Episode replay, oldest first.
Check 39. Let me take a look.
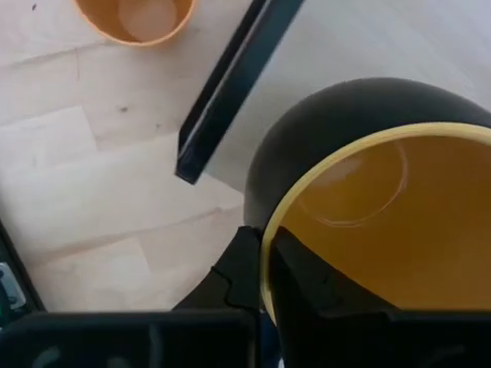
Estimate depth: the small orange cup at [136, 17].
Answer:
0.287 m
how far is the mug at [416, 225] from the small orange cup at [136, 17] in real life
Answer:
0.273 m
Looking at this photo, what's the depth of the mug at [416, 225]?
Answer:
0.161 m
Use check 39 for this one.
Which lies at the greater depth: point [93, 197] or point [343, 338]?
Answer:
point [93, 197]
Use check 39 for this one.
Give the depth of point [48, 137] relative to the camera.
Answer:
0.300 m
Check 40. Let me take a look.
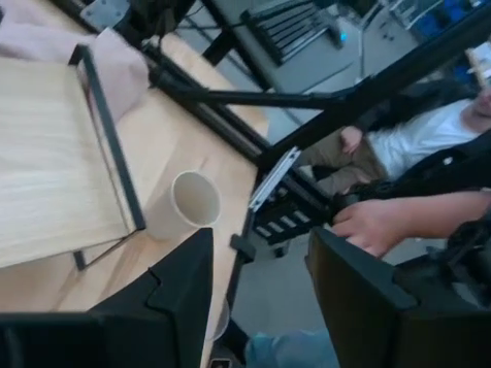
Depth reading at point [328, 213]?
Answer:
0.826 m
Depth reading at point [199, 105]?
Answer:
0.665 m
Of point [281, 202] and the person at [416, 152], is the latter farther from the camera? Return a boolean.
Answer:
true
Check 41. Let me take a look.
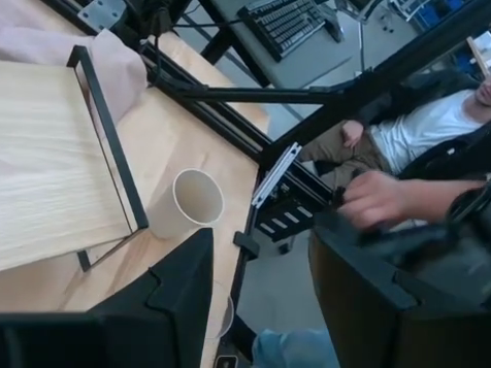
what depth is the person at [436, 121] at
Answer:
1.504 m
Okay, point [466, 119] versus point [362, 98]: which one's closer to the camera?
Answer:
point [362, 98]
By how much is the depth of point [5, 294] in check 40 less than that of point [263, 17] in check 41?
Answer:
0.481 m
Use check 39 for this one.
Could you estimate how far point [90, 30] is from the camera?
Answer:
0.284 m
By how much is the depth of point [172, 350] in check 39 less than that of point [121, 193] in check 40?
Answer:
0.286 m
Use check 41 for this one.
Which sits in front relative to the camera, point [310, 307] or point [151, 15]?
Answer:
point [151, 15]
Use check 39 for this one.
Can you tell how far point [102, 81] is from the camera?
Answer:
0.297 m
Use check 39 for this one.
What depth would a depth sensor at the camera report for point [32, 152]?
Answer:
0.301 m
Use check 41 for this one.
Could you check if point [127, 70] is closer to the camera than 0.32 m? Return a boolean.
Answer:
false
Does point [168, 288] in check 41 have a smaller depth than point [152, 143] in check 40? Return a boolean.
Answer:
true
